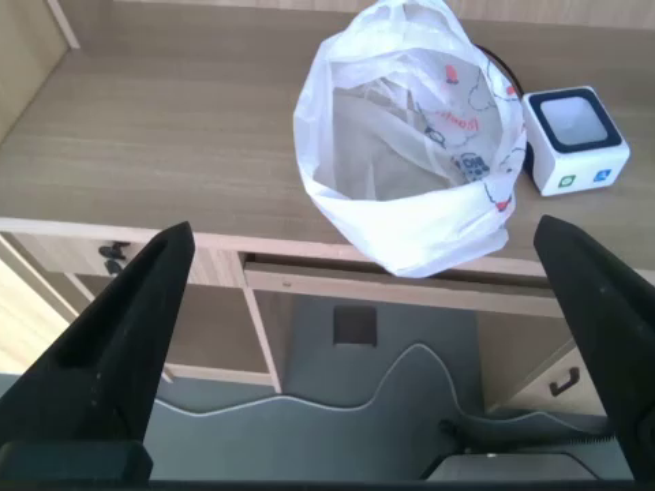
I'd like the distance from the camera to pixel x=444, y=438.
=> It's about 103.0 cm away.
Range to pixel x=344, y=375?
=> Depth: 111.4 cm.
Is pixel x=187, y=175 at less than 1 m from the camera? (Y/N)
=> Y.
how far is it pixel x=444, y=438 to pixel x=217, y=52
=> My estimate is 91.9 cm.
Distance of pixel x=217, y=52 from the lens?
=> Approximately 68.4 cm.
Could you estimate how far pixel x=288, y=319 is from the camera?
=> Depth: 110.0 cm.
